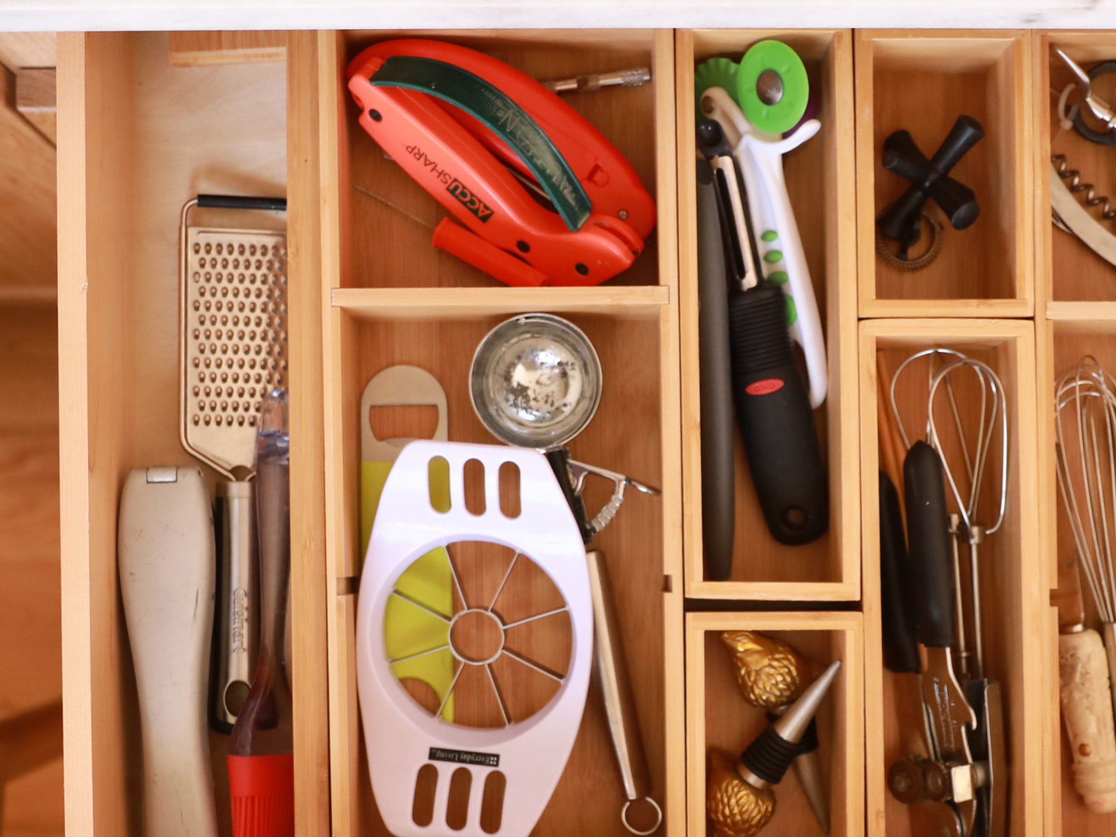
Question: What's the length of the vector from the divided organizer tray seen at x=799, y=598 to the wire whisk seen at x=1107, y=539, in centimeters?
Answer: approx. 16.1 centimeters

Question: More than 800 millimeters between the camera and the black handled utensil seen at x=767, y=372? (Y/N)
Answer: N

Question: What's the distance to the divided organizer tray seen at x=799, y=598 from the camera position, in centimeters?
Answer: approx. 63.9 centimeters

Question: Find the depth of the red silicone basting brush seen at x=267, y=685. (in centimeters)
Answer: approx. 64.9 centimeters

